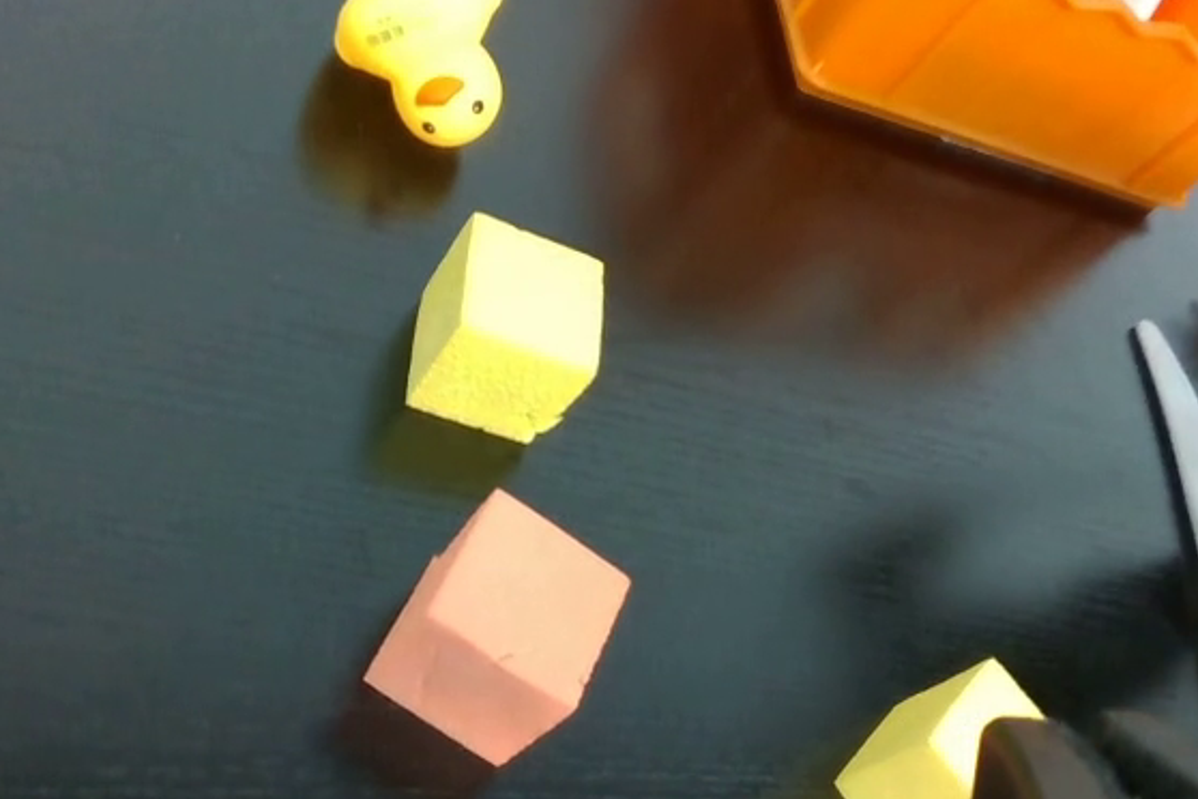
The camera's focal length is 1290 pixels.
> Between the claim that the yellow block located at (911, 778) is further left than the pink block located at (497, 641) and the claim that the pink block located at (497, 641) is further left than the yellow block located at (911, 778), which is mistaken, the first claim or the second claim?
The first claim
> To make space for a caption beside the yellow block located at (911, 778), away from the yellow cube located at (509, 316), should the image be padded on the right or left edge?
Right
